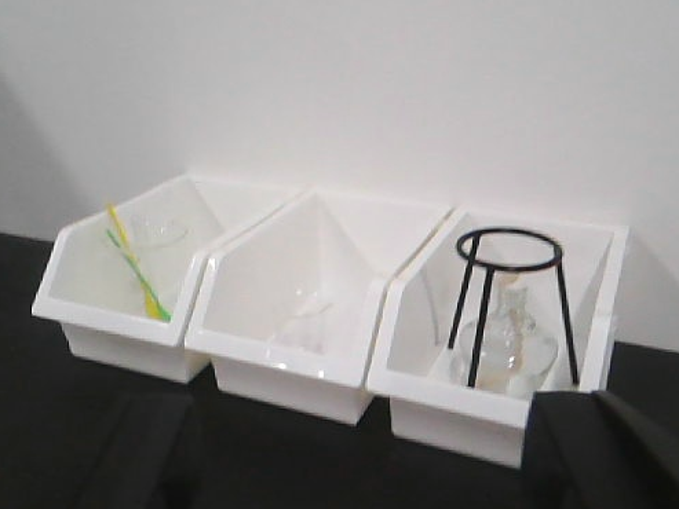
In the comparison between the spot at (434, 406) and the spot at (554, 72), the closer to the camera is the spot at (434, 406).
Measured from the camera, the spot at (313, 306) is 70.1 centimeters away.
From where the picture was taken, the spot at (387, 336) is about 49.9 centimeters away.
The spot at (628, 69) sits 56.2 centimeters from the camera.
Taking depth into account, the spot at (387, 336) and the spot at (313, 306) are 21.1 centimeters apart.
In this image, the depth of the spot at (508, 74) is roughly 60.3 centimeters.
The distance from the camera to the spot at (146, 329) is 56.9 centimeters.
